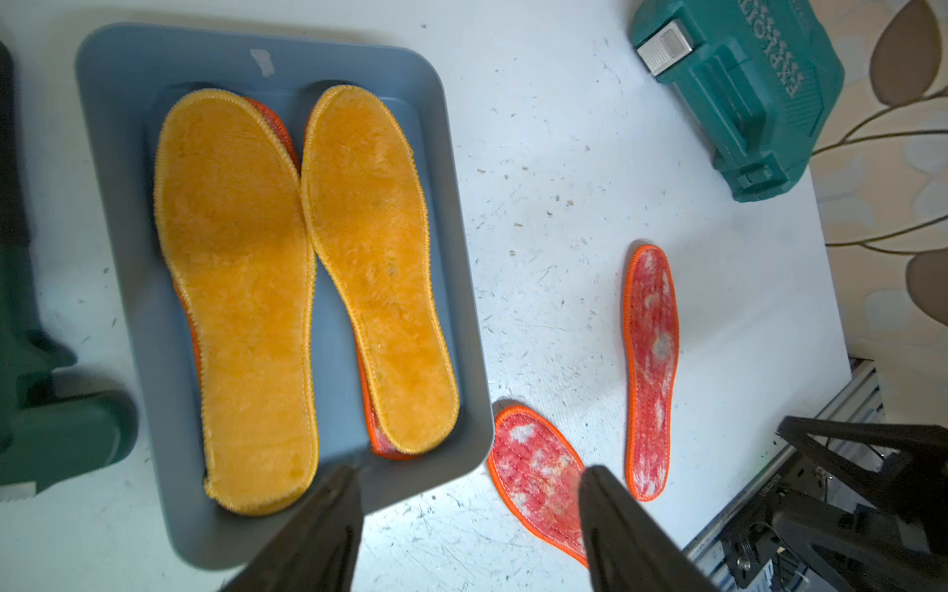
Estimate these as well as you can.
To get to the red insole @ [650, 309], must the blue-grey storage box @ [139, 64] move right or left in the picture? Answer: right
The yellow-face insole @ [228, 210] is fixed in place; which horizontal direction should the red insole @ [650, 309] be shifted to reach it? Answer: left
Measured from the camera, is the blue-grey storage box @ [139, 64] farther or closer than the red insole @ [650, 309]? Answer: closer
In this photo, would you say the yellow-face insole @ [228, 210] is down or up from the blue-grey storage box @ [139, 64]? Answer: down
